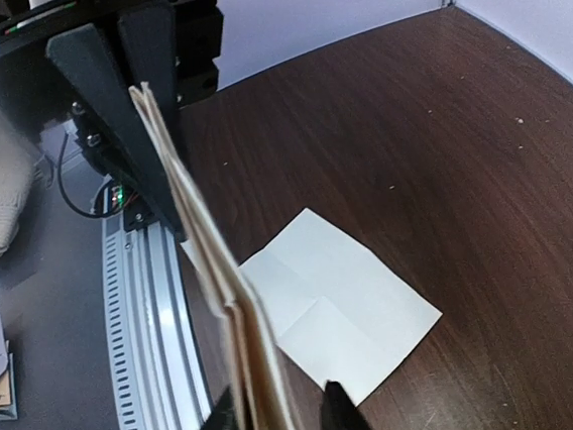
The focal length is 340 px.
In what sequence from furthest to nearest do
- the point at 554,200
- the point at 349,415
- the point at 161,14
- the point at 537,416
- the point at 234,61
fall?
the point at 234,61 → the point at 554,200 → the point at 537,416 → the point at 161,14 → the point at 349,415

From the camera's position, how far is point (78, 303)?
1.431 ft

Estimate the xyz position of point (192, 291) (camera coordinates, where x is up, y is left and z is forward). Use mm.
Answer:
(-94, 116, 404)

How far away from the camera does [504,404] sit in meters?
0.248

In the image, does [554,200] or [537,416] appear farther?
[554,200]

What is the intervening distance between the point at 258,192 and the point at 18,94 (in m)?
0.375

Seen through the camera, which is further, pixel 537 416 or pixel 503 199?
pixel 503 199

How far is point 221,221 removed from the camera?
45.1 cm

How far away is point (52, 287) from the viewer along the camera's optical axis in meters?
0.467

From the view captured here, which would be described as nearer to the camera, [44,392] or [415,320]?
[415,320]

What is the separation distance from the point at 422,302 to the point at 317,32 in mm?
574

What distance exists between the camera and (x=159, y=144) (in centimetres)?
9.5

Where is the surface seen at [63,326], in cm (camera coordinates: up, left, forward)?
(-16.8, 33.6, 42.1)

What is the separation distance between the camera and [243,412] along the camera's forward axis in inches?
2.98

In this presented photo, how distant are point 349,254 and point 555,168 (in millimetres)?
311

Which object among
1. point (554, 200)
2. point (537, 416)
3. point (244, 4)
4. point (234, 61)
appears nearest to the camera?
point (537, 416)

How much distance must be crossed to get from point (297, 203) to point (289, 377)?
0.696 ft

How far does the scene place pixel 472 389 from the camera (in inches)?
10.49

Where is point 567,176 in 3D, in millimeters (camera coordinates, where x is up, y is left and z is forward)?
(52, -375, 348)

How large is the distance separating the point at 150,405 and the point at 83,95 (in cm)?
36.6

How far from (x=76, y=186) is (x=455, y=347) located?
2.238 feet

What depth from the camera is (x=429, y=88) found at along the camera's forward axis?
490 millimetres

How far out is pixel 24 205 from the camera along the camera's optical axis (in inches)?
23.10
